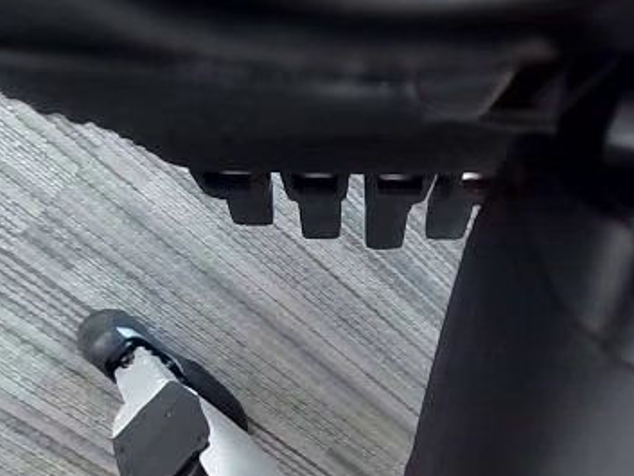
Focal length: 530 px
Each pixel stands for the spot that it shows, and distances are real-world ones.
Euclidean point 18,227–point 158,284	5.2 in
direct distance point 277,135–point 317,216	2.6 in
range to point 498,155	2.6 in
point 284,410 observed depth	22.9 in
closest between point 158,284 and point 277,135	point 277,135
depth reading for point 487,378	2.0 in
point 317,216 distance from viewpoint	5.2 in
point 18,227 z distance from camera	20.7 in
